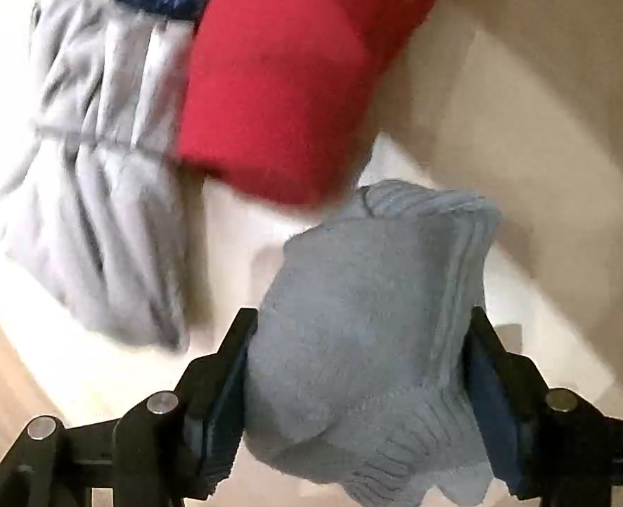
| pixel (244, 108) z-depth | 11.7 centimetres. |
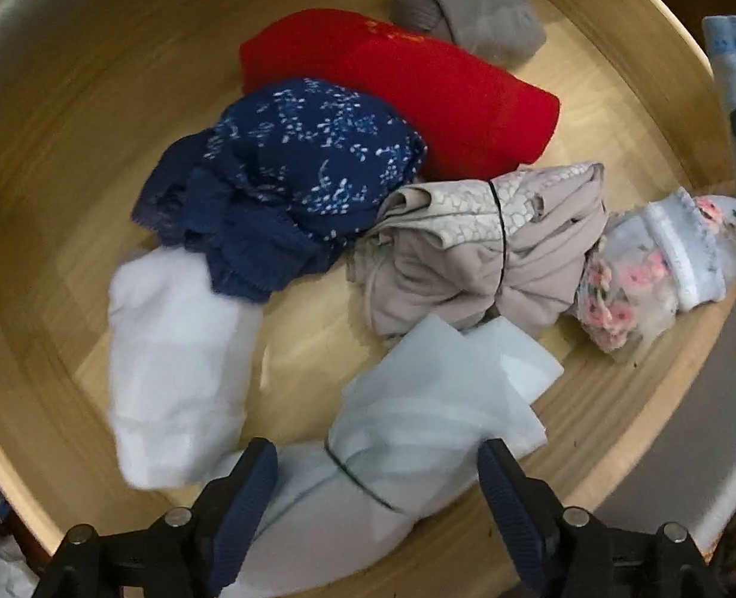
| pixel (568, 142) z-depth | 17.2 centimetres. |
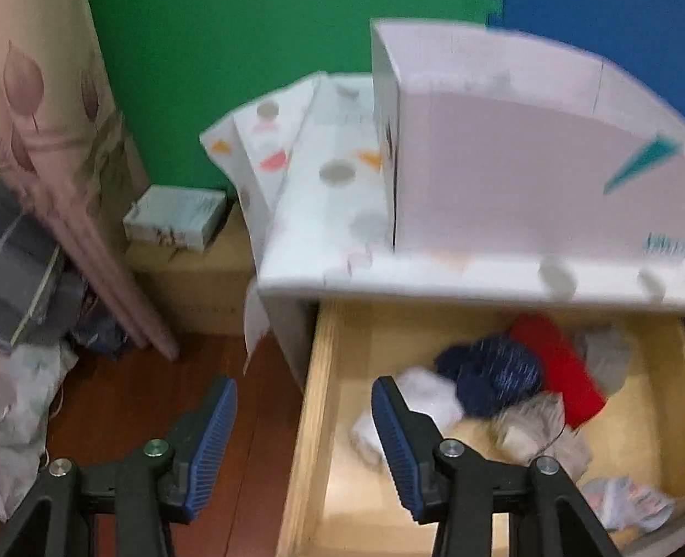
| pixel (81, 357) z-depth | 67.2 centimetres. |
